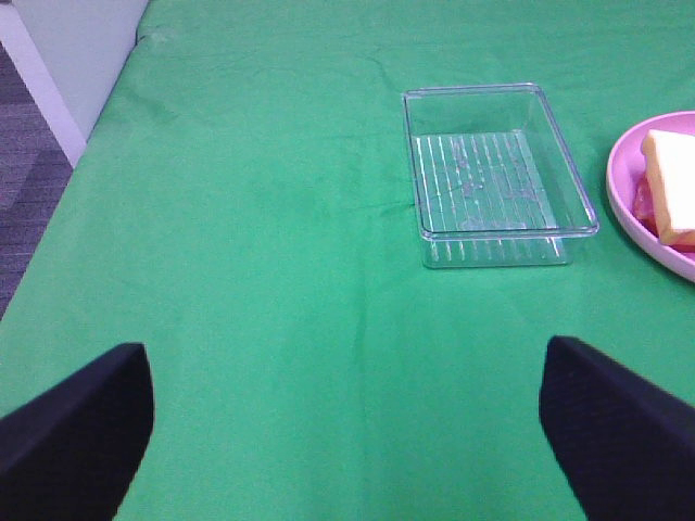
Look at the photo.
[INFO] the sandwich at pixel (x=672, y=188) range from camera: 0.427 m
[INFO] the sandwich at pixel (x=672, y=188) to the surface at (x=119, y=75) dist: 0.590 m
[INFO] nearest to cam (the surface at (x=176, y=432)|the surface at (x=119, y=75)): the surface at (x=176, y=432)
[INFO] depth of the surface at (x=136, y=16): 0.710 m
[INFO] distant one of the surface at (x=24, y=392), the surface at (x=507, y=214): the surface at (x=507, y=214)
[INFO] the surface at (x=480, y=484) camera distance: 0.333 m
